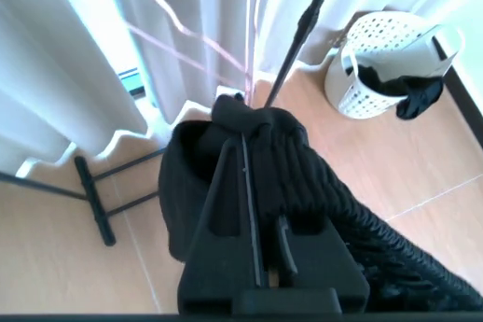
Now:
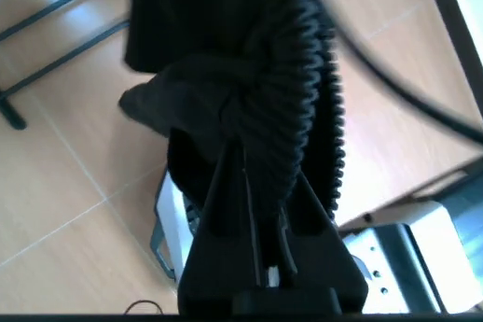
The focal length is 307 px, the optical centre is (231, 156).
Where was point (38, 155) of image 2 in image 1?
[118, 271]
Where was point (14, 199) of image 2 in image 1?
[86, 310]
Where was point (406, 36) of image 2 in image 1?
[469, 202]
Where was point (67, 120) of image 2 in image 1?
[150, 243]
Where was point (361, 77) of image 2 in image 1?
[425, 235]
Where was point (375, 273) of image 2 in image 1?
out of view
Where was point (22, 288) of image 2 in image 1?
out of view
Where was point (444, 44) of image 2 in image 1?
out of view
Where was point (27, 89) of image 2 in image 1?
[125, 212]
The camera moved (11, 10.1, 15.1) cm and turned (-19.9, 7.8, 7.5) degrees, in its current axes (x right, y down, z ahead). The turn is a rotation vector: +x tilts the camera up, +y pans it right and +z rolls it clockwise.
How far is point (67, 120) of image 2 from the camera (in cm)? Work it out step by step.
Same point in image 1: (150, 243)
Lens distortion: small
Corrected for the turn = (150, 243) rotated by (19.9, -7.8, -7.5) degrees = (113, 148)
Parallax in x = 113 − 67 = 46 px
Pixels from centre = 113 − 231 = -118 px
Depth = (focal length × move right − pixels from centre × move ahead) ÷ parallax = (307 × 11 − (-118) × 15.1) ÷ 46 = (3377 − (-1781.8)) ÷ 46 = 5158.8 ÷ 46 = 112.1 cm
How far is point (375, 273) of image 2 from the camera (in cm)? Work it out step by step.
Same point in image 1: out of view, so can't triangulate
Depth by eye ≈ 39.0 cm
